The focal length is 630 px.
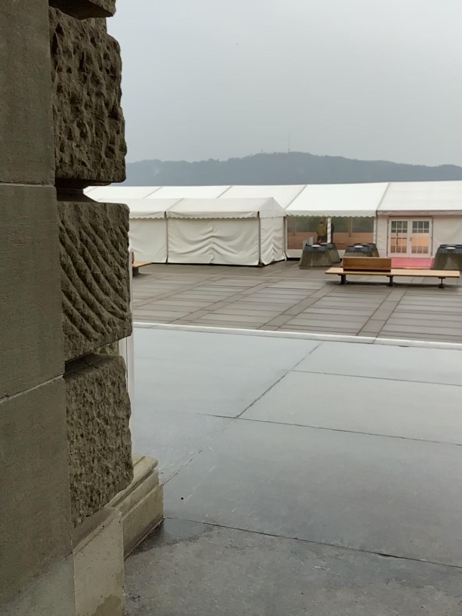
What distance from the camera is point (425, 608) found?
2223 mm

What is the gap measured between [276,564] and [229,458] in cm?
107

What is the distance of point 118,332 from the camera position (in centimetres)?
204

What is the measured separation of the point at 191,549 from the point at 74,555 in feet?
2.88

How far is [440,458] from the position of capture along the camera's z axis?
3483 mm

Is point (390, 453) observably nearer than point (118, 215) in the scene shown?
No

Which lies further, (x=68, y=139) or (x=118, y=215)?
(x=118, y=215)

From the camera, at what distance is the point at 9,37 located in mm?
1452

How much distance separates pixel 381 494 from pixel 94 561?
1.60m

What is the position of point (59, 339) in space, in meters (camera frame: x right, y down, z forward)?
(-0.46, 0.08, 1.69)

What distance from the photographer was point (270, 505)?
2.99 metres

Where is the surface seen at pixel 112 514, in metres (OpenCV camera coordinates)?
(-0.39, 0.68, 2.09)

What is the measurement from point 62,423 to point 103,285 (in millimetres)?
428

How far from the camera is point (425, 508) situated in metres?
2.93

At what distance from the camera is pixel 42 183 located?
159cm

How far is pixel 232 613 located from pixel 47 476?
3.09 feet

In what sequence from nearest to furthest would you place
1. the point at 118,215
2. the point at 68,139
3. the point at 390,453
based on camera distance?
the point at 68,139 < the point at 118,215 < the point at 390,453

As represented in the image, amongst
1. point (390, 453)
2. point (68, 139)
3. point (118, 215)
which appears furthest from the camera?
point (390, 453)

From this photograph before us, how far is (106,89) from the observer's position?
1.81 meters

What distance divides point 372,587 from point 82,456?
1226 mm

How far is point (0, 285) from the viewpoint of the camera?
4.85 feet

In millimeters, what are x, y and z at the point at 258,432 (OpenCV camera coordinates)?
(175, 784, 3968)

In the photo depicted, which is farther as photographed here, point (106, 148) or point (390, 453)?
point (390, 453)
